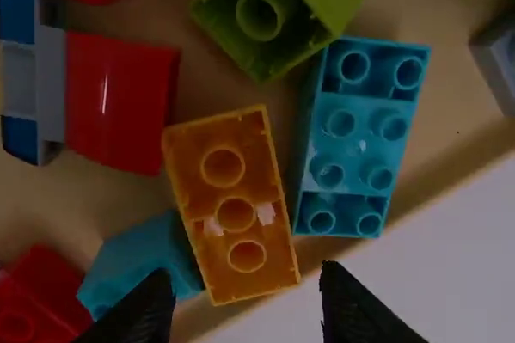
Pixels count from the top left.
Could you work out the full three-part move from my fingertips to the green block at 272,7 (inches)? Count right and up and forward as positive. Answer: (0.2, 2.8, 0.9)
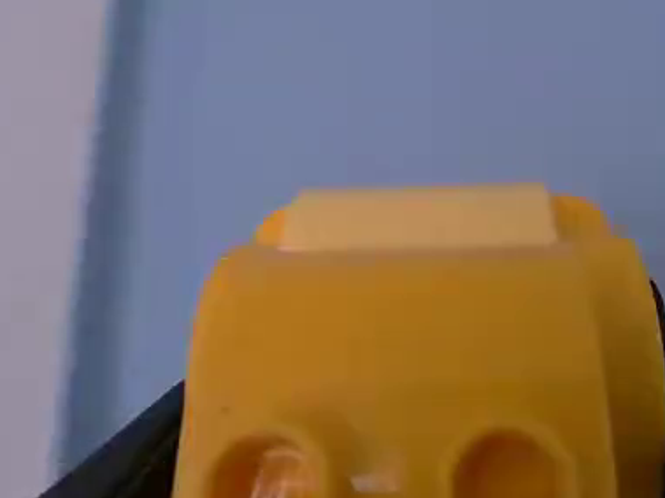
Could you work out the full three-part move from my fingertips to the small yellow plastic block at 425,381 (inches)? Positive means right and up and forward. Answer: (-0.1, 1.0, -0.8)
